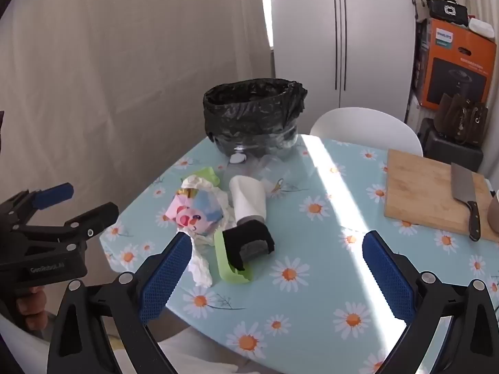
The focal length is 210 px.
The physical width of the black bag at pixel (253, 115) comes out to 8.6 inches.
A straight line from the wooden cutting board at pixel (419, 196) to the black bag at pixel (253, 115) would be 16.2 inches long.
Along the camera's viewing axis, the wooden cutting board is 15.6 inches out.
